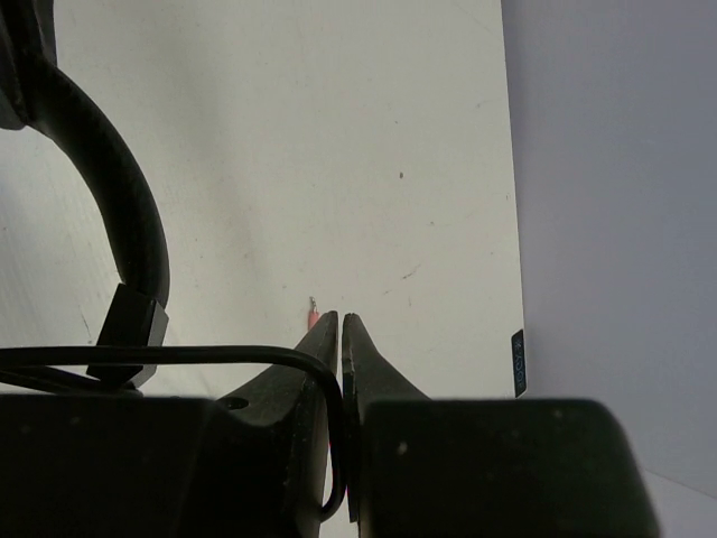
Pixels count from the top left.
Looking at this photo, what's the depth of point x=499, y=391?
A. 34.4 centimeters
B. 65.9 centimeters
B.
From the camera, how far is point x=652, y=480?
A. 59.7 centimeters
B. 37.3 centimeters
A.
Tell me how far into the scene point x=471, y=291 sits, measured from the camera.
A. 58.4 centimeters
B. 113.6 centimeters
A.
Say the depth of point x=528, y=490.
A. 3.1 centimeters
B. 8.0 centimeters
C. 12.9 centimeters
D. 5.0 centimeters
A.
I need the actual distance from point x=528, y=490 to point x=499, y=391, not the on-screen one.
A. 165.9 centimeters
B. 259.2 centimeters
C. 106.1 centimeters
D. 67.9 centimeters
D.
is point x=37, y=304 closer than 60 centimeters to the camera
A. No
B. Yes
B.
